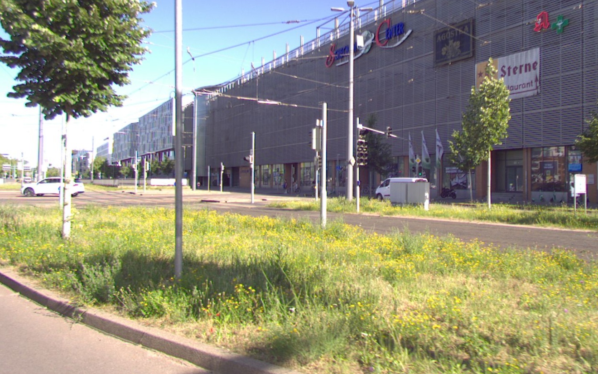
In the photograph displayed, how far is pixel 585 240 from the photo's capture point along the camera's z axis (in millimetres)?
12164

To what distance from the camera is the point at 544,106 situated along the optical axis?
3630 cm

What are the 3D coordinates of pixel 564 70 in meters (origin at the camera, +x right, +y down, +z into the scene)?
(21.97, -9.30, 35.00)

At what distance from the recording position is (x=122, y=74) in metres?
10.1

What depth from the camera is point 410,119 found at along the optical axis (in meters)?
51.1

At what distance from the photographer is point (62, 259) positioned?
30.3 ft

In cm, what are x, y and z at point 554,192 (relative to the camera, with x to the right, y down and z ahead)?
(2094, 49, 3512)

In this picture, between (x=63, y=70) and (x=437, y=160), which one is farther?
(x=437, y=160)

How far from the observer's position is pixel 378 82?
57186 millimetres

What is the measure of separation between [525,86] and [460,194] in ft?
41.0

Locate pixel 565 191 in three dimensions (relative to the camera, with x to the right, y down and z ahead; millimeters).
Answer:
(21965, 401, 35243)

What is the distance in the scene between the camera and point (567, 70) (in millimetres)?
34616

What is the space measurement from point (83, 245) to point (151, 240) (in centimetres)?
132

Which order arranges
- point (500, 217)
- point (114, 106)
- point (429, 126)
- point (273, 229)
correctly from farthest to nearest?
point (429, 126) → point (500, 217) → point (273, 229) → point (114, 106)

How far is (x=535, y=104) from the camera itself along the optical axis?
37028 millimetres

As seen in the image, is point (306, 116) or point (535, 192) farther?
point (306, 116)

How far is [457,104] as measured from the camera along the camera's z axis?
44.8m

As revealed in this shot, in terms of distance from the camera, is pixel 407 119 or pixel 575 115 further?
pixel 407 119

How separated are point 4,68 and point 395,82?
56180 millimetres

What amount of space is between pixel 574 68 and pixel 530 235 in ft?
91.6

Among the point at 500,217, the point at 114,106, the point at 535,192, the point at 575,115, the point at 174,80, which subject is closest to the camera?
the point at 174,80

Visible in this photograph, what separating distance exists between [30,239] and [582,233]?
14902 mm

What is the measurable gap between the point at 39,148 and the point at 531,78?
50.1m
